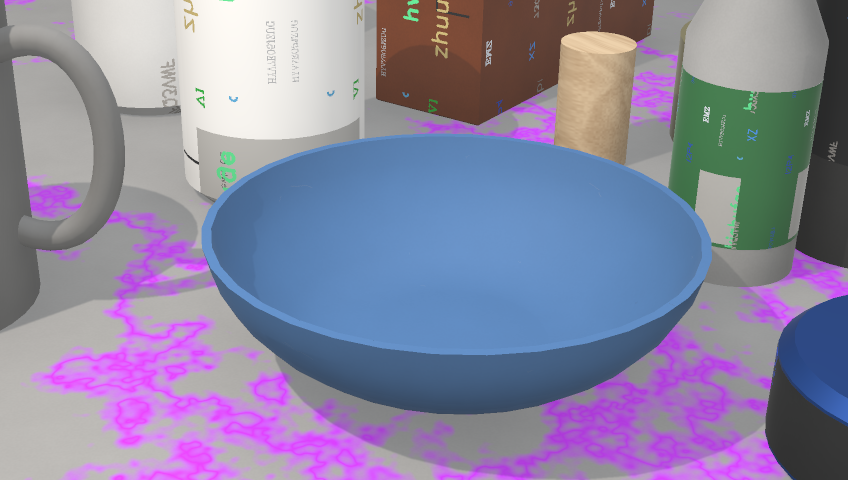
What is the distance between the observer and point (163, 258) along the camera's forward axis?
1.540 feet

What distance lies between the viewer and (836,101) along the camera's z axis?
1.491 feet

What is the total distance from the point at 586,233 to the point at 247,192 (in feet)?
0.393

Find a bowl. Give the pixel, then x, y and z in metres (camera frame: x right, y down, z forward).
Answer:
(455, 268), at (0.011, 0.010, 0.454)

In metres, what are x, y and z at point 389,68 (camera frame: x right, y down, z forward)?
(-0.017, -0.084, 0.619)

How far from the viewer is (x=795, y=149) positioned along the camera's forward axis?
1.439 ft

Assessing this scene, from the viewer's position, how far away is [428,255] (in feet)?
1.498

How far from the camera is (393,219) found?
46.1 centimetres

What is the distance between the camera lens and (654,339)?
353mm

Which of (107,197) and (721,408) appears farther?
(107,197)

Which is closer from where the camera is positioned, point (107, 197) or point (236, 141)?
point (107, 197)

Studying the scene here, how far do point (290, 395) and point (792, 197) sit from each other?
193mm

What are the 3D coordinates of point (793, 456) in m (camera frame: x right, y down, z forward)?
(0.101, 0.059, 0.346)

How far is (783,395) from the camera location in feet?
1.145

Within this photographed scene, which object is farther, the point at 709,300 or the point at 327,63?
the point at 327,63

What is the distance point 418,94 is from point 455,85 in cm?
2.3

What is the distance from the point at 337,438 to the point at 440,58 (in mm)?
274

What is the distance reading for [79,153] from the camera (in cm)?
56.0
